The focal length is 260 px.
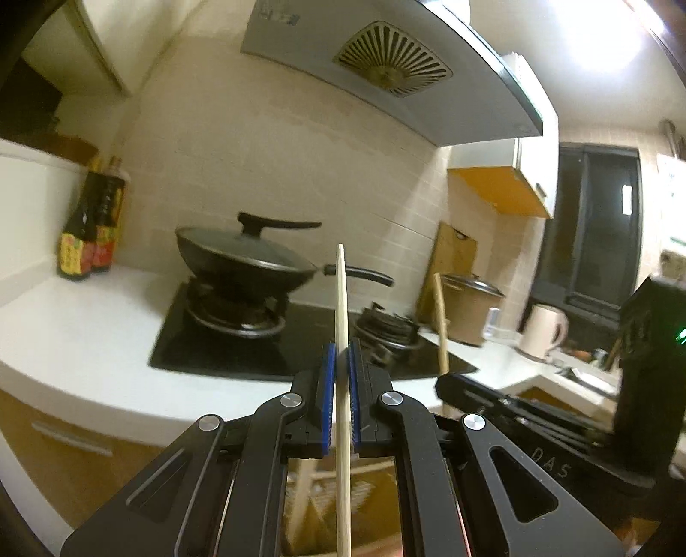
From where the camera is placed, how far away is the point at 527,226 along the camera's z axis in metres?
1.15

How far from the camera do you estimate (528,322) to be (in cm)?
97.6

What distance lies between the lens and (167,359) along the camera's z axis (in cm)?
28.7

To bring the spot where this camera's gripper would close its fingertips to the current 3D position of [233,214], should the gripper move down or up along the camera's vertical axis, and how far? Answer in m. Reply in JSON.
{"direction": "up", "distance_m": 0.245}

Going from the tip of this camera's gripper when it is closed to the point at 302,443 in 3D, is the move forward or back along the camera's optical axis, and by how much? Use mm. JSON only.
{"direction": "back", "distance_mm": 69}

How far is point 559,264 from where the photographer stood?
1.23 metres

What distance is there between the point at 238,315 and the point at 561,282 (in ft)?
5.52

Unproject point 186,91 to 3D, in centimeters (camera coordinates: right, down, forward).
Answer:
(-47.5, -58.7, 53.0)

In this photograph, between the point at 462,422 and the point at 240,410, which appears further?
the point at 240,410

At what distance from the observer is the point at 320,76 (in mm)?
697

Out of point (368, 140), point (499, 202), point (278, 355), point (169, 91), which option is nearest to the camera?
point (278, 355)

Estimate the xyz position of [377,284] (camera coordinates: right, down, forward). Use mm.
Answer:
(134, -1, 1021)

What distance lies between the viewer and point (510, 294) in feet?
3.95

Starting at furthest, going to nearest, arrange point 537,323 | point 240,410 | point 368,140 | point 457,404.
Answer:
1. point 537,323
2. point 368,140
3. point 240,410
4. point 457,404

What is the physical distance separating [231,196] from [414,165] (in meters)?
0.71

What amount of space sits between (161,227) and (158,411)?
620mm

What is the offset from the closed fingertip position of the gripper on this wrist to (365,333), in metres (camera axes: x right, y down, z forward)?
(0.058, 0.092, 0.542)

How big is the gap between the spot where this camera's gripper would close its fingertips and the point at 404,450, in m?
0.08

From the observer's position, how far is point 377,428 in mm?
68

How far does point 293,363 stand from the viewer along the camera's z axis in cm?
41.0

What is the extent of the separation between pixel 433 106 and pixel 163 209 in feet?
3.02

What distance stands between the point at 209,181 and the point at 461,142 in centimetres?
94.2

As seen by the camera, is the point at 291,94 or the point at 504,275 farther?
the point at 504,275

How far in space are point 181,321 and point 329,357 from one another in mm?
418

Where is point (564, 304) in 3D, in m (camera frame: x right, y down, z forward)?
(1.296, 0.119, 1.137)

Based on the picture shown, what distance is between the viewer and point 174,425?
203 mm

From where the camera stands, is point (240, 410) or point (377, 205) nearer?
point (240, 410)
